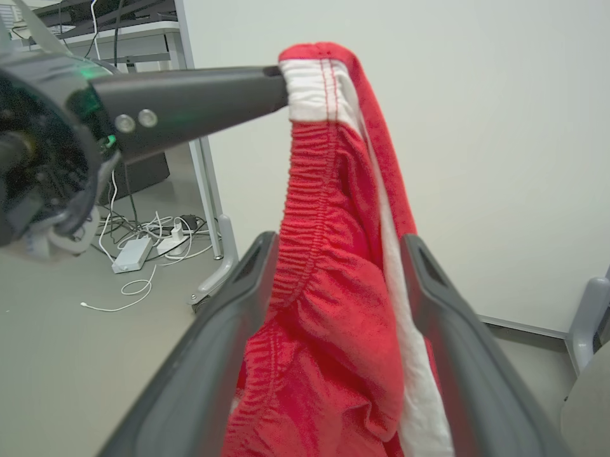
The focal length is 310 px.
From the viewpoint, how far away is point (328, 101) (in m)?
0.10

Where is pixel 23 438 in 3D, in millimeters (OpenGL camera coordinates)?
(-584, -435, -667)

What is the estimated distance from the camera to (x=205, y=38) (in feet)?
2.45

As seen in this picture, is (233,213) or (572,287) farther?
(233,213)

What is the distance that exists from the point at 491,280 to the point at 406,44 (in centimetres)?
54.0

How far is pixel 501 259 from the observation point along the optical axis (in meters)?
0.64

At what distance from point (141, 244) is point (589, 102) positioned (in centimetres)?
147.5

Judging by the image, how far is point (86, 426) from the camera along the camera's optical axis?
0.68m

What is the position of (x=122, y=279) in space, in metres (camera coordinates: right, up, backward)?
(-0.647, -0.182, -1.171)

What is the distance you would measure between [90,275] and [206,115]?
1364 mm

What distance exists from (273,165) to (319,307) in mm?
729

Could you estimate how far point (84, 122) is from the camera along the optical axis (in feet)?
0.27

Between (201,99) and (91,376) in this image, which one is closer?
(201,99)

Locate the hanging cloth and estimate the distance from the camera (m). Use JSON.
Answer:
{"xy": [325, 317], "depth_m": 0.118}

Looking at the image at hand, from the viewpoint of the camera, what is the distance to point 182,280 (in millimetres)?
1131

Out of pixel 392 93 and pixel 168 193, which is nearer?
pixel 392 93

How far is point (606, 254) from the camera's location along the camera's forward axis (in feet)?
1.76

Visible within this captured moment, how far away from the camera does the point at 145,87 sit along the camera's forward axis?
0.09 metres
